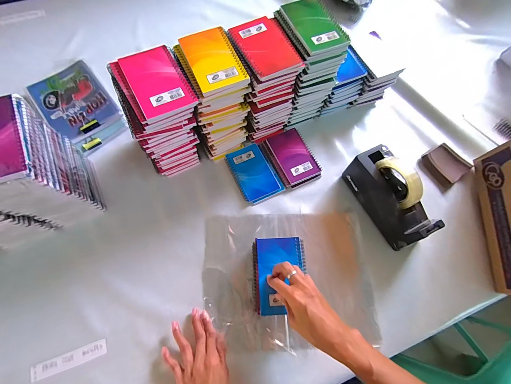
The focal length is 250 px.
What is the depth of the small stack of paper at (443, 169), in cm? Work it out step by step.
Edges: (431, 149), (459, 180)
Physical size ≈ 10.0 cm
Apparent size = sqrt((459 - 431)^2 + (180 - 149)^2) = 42 px
Distance = focal length * physical size / apparent size = 250 * 10.0 / 42 = 59.5 cm
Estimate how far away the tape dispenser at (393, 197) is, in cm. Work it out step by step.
Edges: (363, 152), (424, 238)
Physical size ≈ 21.5 cm
Apparent size = sqrt((424 - 363)^2 + (238 - 152)^2) = 105 px
Distance = focal length * physical size / apparent size = 250 * 21.5 / 105 = 51.2 cm
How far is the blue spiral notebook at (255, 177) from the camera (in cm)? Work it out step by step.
Edges: (241, 148), (267, 198)
Physical size ≈ 13.0 cm
Apparent size = sqrt((267 - 241)^2 + (198 - 148)^2) = 56 px
Distance = focal length * physical size / apparent size = 250 * 13.0 / 56 = 58.0 cm
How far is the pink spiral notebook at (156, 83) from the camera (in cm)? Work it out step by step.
Edges: (141, 51), (174, 114)
Physical size ≈ 11.2 cm
Apparent size = sqrt((174 - 141)^2 + (114 - 51)^2) = 71 px
Distance = focal length * physical size / apparent size = 250 * 11.2 / 71 = 39.4 cm
